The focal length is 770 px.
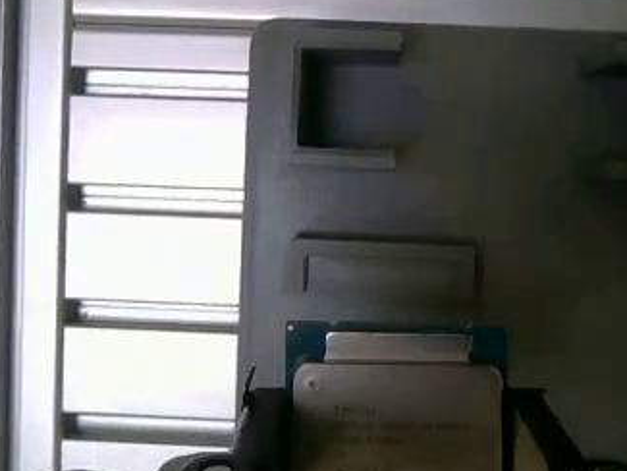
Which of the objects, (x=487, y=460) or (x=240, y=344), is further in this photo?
(x=240, y=344)

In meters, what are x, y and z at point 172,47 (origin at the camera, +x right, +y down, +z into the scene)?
(-0.047, -0.064, 0.255)

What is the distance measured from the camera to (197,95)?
0.257 metres

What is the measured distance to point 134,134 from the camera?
259 millimetres

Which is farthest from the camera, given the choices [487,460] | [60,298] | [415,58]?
[60,298]

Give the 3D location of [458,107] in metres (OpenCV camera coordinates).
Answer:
(0.047, -0.042, 0.246)

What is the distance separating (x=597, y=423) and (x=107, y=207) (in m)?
0.181

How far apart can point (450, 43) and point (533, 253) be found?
0.074 m

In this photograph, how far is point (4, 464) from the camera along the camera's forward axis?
0.274 metres

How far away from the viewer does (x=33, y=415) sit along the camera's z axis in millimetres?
271

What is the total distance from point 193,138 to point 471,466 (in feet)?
0.485

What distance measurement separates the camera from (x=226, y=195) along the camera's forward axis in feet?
0.853

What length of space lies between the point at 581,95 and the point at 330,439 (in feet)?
0.488

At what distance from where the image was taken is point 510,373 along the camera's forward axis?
0.837 ft

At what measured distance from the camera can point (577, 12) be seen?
0.245 m

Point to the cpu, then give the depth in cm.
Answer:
[398, 454], 15.7 cm

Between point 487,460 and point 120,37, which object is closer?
point 487,460

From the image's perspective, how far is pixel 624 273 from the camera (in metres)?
0.249
